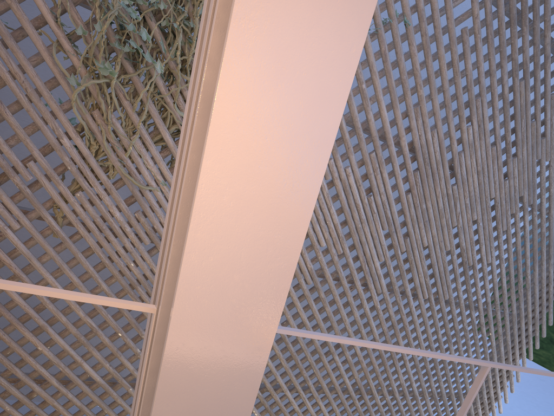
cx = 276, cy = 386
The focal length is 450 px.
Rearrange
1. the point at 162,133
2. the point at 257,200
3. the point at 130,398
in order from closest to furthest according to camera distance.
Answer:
the point at 257,200, the point at 162,133, the point at 130,398

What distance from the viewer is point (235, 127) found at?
487mm

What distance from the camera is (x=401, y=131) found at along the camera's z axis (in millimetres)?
2313

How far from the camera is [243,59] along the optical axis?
460 millimetres

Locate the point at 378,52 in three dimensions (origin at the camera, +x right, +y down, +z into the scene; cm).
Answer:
(49, -160, 213)

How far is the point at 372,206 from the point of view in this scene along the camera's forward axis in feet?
8.06

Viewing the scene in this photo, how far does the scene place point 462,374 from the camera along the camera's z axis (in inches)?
144

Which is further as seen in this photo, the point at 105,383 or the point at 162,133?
the point at 105,383

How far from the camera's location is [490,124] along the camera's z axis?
12.6 feet

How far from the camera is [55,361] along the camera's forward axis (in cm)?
209

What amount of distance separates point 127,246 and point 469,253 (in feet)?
7.24

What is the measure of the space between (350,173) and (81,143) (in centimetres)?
128

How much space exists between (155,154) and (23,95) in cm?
48

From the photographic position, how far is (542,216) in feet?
10.3

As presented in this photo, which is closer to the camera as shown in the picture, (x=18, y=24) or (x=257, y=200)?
(x=257, y=200)

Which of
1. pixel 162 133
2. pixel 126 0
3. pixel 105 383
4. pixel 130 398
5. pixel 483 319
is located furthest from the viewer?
pixel 130 398

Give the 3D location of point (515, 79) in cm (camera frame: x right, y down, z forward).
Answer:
(133, -171, 248)

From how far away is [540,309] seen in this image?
148 inches

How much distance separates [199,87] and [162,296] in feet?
0.85

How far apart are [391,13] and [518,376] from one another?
10.0 ft

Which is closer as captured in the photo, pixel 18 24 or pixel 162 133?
pixel 162 133

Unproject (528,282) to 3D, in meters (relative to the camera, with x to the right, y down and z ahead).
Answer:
(1.93, -0.80, 3.42)

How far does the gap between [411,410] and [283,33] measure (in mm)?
3314
